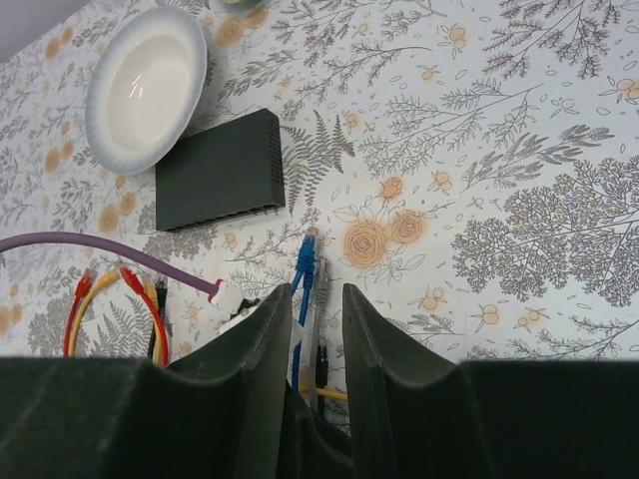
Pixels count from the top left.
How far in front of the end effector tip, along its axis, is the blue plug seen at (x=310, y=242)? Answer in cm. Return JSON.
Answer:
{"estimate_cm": 15}
